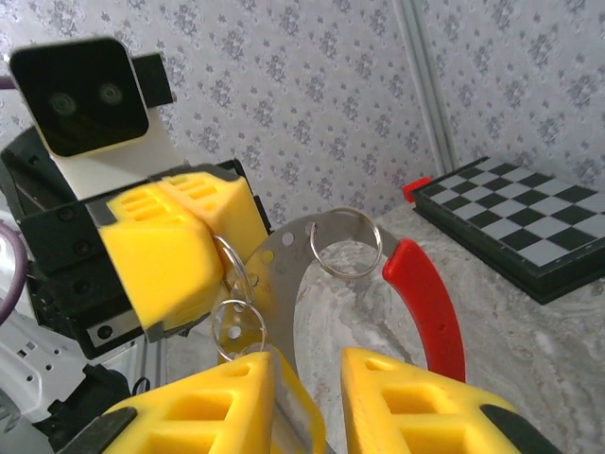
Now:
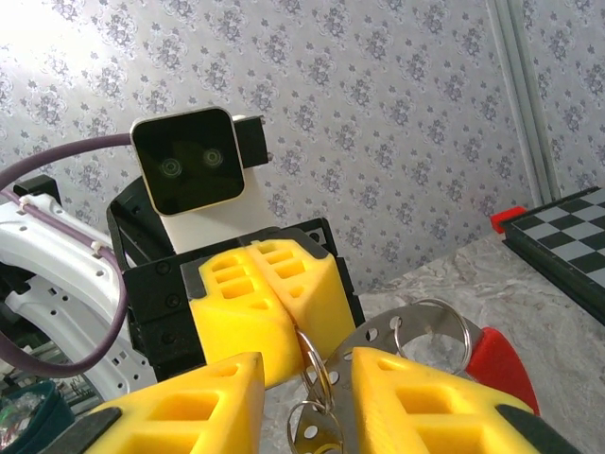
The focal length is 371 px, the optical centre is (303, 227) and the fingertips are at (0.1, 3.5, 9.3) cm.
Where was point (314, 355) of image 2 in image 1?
[231, 253]
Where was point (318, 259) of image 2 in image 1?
[229, 182]
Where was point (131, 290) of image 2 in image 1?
[32, 241]
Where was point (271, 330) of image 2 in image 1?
[187, 238]
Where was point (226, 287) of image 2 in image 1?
[137, 213]
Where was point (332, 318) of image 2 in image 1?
[247, 231]
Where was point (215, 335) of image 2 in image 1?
[131, 259]
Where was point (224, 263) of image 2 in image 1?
[134, 197]
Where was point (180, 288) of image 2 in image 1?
[88, 231]
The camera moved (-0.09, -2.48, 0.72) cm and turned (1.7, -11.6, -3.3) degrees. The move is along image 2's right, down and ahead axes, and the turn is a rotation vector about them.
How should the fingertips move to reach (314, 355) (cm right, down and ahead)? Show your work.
Match in image 1: (231, 253)
Lens distortion: small
With the camera's turn undone = (231, 253) rotated by (-1.7, 11.6, 3.3) degrees = (305, 262)
Disparity in y = 262 − 355 = -93 px
Pixels from centre = 262 − 227 = 35 px
Depth = (focal length × move down − pixels from centre × move ahead) ÷ disparity = (371 × (-2.48) − 35 × 0.72) ÷ (-93) = (-920.08 − 25.2) ÷ (-93) = -945.28 ÷ (-93) = 10.2 cm
Right of the camera = (x − centre x) × depth ÷ focal length = (314 − 303) × 10.2 ÷ 371 = 0.3 cm
Down from the camera = (y − centre y) × depth ÷ focal length = (355 − 227) × 10.2 ÷ 371 = 3.5 cm
Offset = (right, down, depth) − fingertips = (0.3, 3.5, 10.2) − (0.1, 3.5, 9.3) = (0.2, 0.0, 0.9) cm
Between the fingers? maybe
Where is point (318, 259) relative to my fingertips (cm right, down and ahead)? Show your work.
Match in image 1: (229, 182)
Lens distortion: small
With the camera's turn undone = (229, 182) rotated by (-1.7, 11.6, 3.3) degrees = (307, 192)
Disparity in y = 192 − 259 = -67 px
Pixels from centre = 192 − 227 = -35 px
Depth = (focal length × move down − pixels from centre × move ahead) ÷ disparity = (371 × (-2.48) − (-35) × 0.72) ÷ (-67) = (-920.08 − (-25.2)) ÷ (-67) = -894.88 ÷ (-67) = 13.4 cm
Right of the camera = (x − centre x) × depth ÷ focal length = (318 − 303) × 13.4 ÷ 371 = 0.5 cm
Down from the camera = (y − centre y) × depth ÷ focal length = (259 − 227) × 13.4 ÷ 371 = 1.2 cm
Offset = (right, down, depth) − fingertips = (0.5, 1.2, 13.4) − (0.1, 3.5, 9.3) = (0.4, -2.3, 4.1) cm
Between the fingers? no
